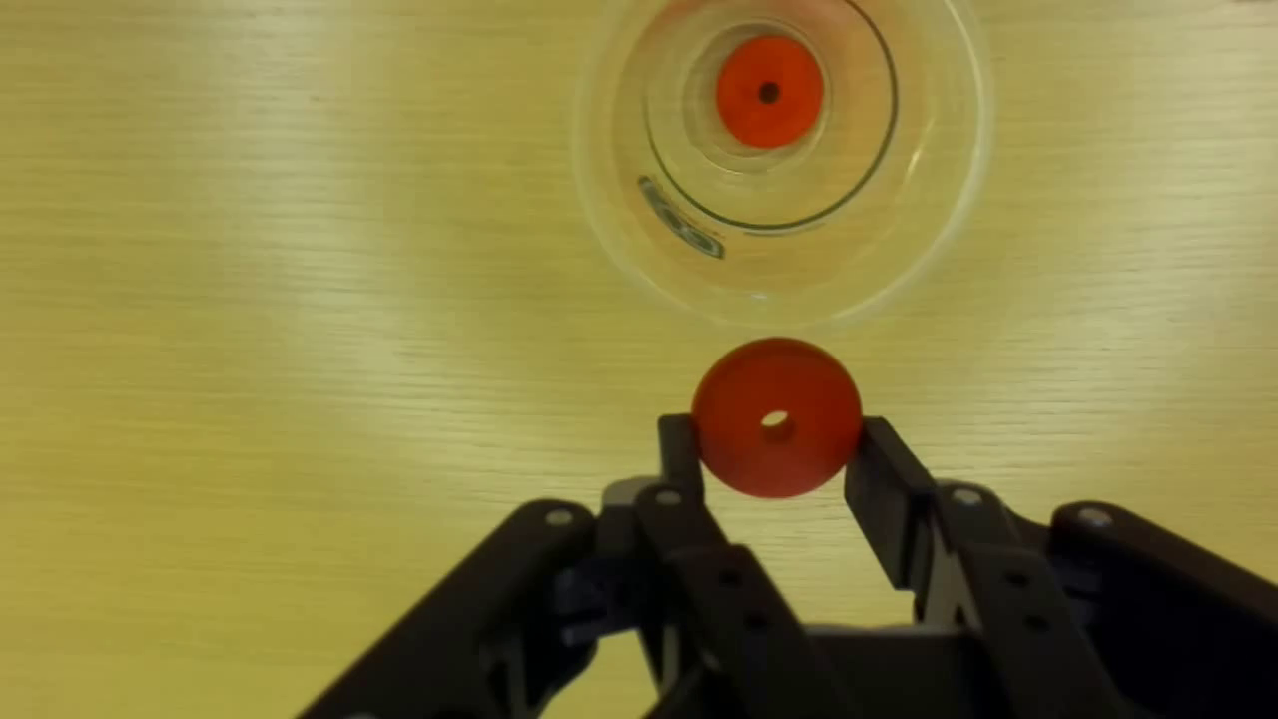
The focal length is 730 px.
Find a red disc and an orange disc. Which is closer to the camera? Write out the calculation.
Red disc: pixel (779, 400), depth ≈ 15.7 cm
Orange disc: pixel (770, 93), depth ≈ 25.6 cm
Compare the depths: 15.7 < 25.6
Closer to the camera: red disc
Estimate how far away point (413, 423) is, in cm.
33.2
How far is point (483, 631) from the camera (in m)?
0.09
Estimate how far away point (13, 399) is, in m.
0.34
